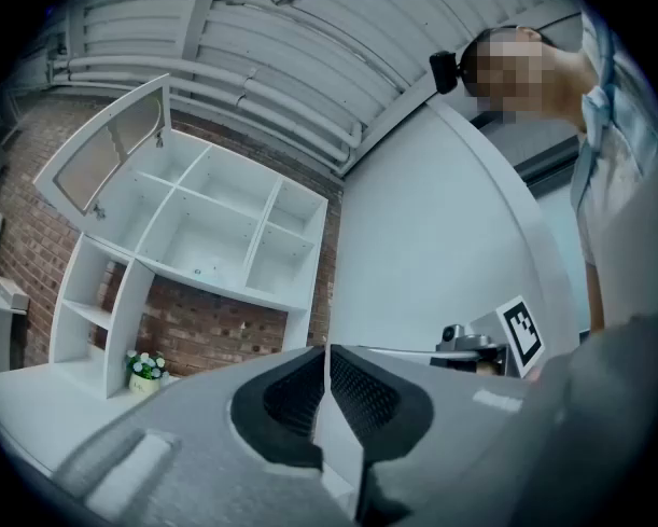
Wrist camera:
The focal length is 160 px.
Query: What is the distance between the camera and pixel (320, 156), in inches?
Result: About 51.1in.
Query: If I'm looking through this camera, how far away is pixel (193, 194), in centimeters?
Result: About 52.7cm.
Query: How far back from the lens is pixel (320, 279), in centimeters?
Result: About 114.8cm.
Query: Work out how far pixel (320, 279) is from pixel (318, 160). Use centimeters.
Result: About 108.5cm.
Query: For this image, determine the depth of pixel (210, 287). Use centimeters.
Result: About 54.5cm.
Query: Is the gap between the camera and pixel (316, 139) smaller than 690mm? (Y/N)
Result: N.
